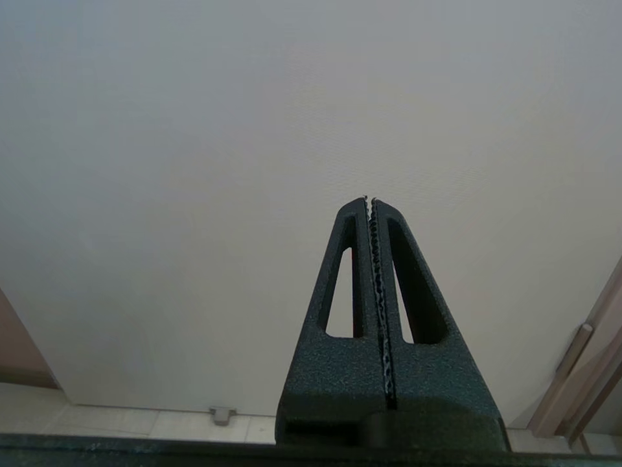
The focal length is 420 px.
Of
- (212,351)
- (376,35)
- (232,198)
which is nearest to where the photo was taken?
(376,35)

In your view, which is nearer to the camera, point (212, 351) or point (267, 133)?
point (267, 133)

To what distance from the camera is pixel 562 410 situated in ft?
2.305

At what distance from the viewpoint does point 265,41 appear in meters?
0.335

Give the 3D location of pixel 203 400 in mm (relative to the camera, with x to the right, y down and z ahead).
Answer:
(-203, 315, 794)

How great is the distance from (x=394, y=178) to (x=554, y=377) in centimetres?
46.8

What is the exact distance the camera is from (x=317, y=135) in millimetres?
386

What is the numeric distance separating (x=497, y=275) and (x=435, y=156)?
19.0 cm

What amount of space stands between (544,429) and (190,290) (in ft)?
2.264

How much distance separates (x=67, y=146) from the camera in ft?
1.391

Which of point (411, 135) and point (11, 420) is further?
point (11, 420)

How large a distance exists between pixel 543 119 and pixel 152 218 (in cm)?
40.9

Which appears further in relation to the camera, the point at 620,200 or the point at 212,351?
the point at 212,351

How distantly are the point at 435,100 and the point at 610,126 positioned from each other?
15.5 cm

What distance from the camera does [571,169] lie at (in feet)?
1.252

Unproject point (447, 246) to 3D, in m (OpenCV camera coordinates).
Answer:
(0.153, 0.014, 0.463)

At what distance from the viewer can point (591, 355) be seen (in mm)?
585

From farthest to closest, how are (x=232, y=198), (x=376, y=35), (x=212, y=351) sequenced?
1. (x=212, y=351)
2. (x=232, y=198)
3. (x=376, y=35)

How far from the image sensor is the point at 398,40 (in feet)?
1.061

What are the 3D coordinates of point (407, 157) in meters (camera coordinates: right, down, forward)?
(0.091, -0.072, 0.392)

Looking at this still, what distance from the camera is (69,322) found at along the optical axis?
0.648m

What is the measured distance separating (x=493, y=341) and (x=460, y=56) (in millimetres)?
413

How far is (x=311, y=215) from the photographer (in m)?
0.452
